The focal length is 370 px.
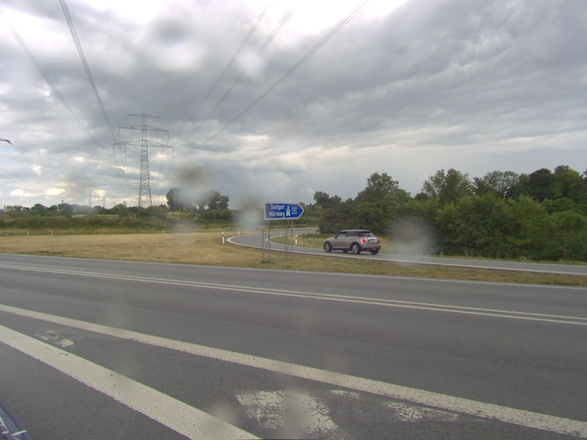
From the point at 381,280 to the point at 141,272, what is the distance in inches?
305

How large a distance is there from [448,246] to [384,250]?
66.1ft

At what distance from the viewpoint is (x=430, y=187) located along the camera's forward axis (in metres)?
74.5

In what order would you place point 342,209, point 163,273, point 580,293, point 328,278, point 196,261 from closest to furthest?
point 580,293 → point 328,278 → point 163,273 → point 196,261 → point 342,209

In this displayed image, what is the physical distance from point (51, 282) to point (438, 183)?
250 feet

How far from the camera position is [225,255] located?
21.9 meters

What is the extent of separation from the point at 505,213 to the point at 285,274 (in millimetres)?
29674

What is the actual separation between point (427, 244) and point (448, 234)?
2.33 m

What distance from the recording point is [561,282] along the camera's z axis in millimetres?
9699

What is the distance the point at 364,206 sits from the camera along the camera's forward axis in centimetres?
6919

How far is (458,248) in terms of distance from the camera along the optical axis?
119ft

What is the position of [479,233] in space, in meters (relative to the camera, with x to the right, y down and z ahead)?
(16.73, 1.16, 33.60)

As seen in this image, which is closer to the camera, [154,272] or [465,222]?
[154,272]

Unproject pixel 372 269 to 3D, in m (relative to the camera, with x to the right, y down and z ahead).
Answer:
(2.92, 1.77, 13.71)

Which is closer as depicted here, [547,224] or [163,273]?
[163,273]

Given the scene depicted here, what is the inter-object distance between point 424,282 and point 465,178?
7275 cm

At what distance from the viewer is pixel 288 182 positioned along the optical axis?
54.8 ft

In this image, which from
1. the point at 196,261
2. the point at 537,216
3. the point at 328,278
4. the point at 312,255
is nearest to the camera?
the point at 328,278

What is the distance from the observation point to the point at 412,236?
4181 centimetres

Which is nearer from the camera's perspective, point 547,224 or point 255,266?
point 255,266

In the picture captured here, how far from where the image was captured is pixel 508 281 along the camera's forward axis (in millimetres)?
10186

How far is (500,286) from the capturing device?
29.6ft

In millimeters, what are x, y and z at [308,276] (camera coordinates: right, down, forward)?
(437, 1671, 11124)
